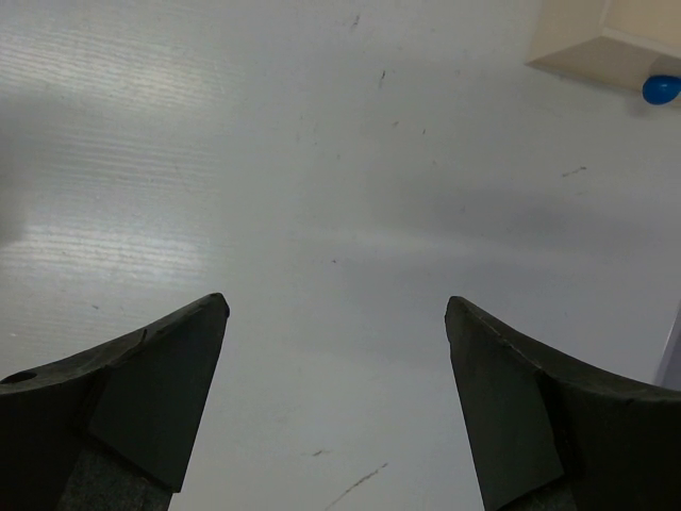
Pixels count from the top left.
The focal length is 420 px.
1. Test item: indicate whether the light-wood box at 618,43 is located left or right of the gripper.
Right.
2. What is the remaining forward travel for the fingers to reach the light-wood box?
About 0.132 m.
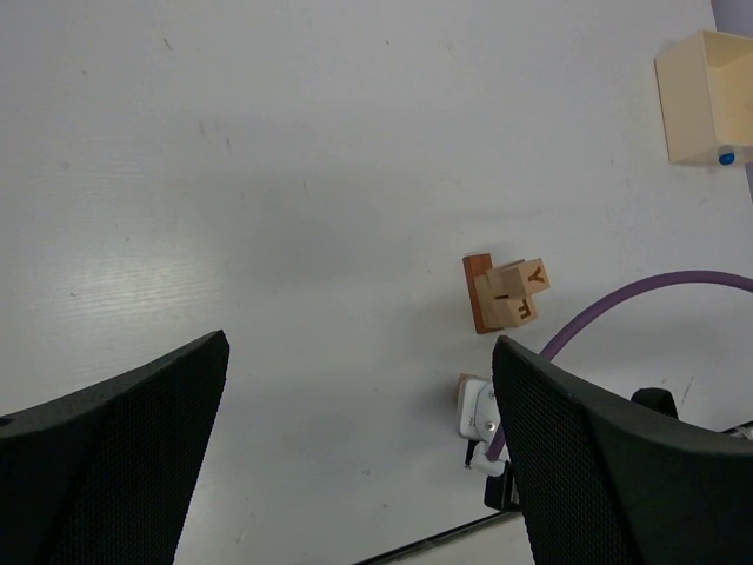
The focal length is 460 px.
3. Test item: indicate whether the tan cube at 524,279 is located left or right of the gripper.
Right.
4. What is the remaining forward travel for the fingers to reach the tan cube at 524,279?
About 0.202 m.
